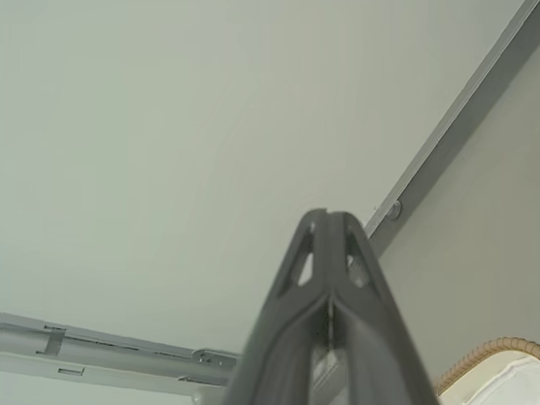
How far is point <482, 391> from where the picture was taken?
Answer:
Looks like 457 millimetres.
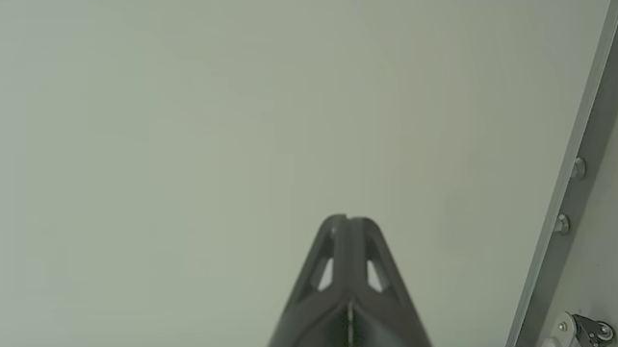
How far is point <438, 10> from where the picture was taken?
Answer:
Looks like 602 millimetres.
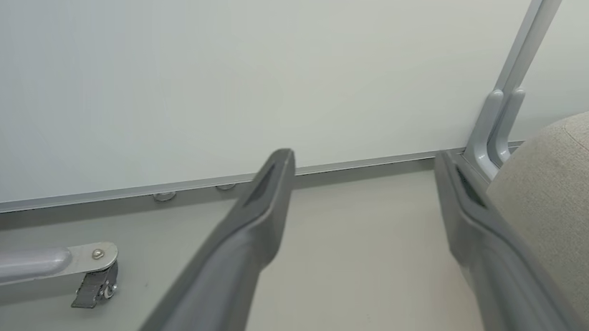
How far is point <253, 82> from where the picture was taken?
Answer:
Looks like 559 millimetres.
